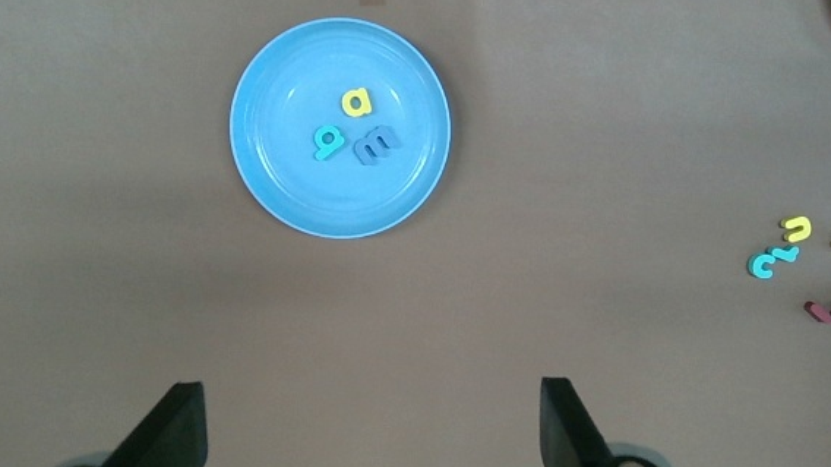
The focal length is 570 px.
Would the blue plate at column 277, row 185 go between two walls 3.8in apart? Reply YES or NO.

NO.

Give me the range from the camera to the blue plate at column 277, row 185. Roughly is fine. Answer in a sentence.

The estimated depth of the blue plate at column 277, row 185 from the camera is 21in.

